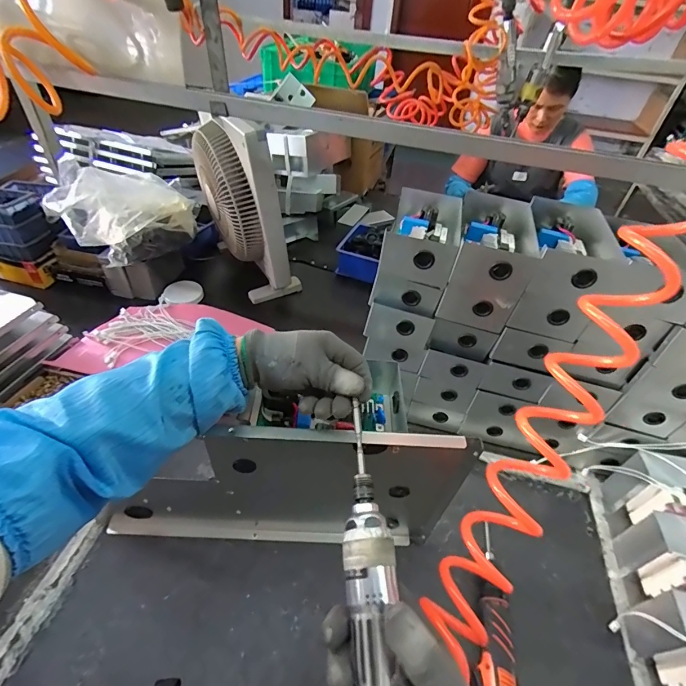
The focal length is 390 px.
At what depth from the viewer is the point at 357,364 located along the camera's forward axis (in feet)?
1.34

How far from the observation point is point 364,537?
0.31 meters

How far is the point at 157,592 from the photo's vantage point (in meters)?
0.56

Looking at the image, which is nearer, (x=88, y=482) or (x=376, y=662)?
(x=376, y=662)

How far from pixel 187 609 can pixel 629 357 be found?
631 millimetres

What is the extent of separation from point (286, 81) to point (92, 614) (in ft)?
4.53

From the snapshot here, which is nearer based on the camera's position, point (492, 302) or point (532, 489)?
point (492, 302)

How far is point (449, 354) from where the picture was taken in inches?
26.36

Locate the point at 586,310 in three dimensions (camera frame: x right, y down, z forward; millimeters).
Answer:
(200, -27, 322)

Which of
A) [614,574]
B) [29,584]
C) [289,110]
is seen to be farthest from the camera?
[614,574]

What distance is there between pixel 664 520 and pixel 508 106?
2.903ft

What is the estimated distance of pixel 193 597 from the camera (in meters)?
0.57

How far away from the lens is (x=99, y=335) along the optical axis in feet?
2.75

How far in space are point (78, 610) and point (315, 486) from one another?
0.38 meters

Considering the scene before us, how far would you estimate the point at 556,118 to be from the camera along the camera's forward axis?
4.843 feet

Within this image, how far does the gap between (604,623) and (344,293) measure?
93.1 cm

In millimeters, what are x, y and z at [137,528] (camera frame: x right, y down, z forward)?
(-327, 295, 623)

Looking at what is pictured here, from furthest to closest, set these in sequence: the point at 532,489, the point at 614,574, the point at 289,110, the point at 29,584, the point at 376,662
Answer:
the point at 532,489, the point at 614,574, the point at 29,584, the point at 289,110, the point at 376,662

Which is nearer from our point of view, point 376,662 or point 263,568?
point 376,662

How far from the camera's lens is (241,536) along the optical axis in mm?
627

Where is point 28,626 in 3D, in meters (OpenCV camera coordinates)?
(-0.427, 0.385, 0.532)

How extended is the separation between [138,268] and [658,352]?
104.1cm

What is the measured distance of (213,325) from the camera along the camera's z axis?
15.60 inches
